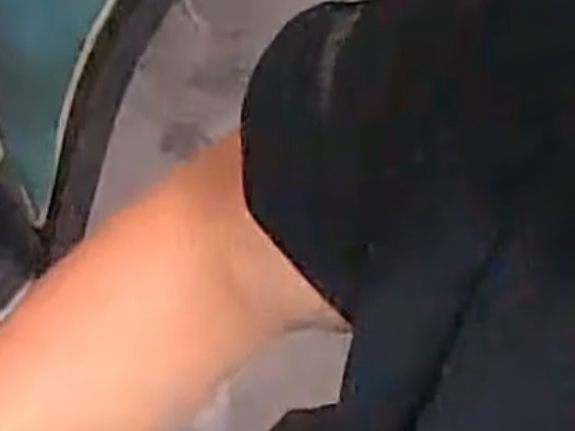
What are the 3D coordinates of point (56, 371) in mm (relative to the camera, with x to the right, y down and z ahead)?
(-87, 59, 416)

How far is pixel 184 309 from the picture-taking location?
1.379 ft

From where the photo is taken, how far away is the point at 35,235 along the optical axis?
2.730 feet

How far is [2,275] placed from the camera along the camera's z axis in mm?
830

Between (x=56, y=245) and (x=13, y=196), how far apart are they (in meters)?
0.056

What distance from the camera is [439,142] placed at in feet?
0.968

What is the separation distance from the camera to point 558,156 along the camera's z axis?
28.1 cm

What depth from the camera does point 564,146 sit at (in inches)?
11.04

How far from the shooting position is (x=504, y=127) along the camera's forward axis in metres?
0.288

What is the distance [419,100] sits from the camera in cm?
29.2

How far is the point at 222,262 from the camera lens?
41.5 centimetres

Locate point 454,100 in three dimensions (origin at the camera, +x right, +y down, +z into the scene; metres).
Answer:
(0.043, -0.030, 0.290)

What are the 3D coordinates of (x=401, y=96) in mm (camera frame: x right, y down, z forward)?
(30, -31, 293)
